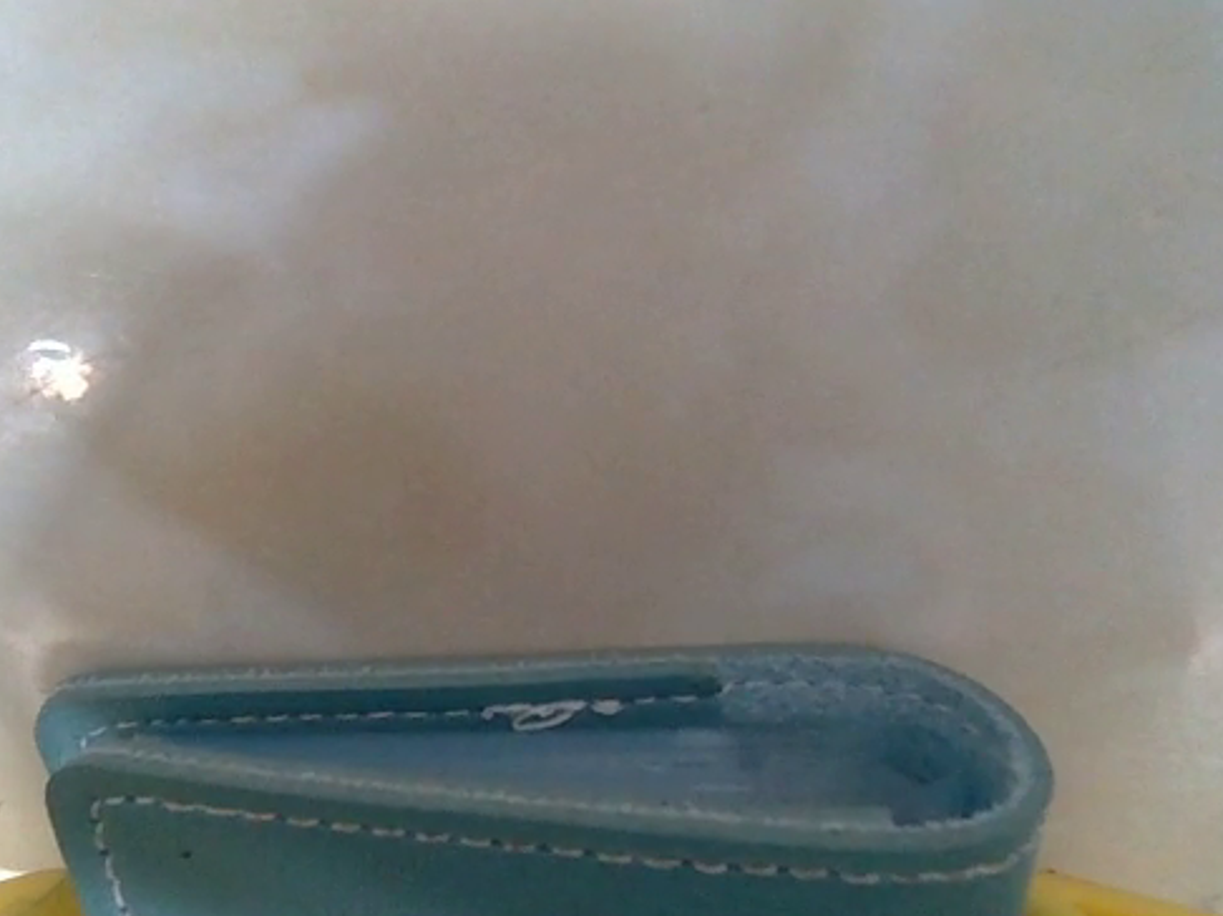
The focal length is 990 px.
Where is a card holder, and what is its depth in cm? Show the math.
Pixel: (549, 912)
Opposite edges: (79, 890), (1027, 890)
Size in the image = 1027 - 79 = 948 px
Real size ≈ 6.9 cm
Distance from the camera = focal length * real size / size in the image = 990 * 6.9 / 948 = 7.2 cm
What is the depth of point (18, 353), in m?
0.071
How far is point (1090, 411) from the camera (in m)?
0.068
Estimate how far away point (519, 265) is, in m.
0.066
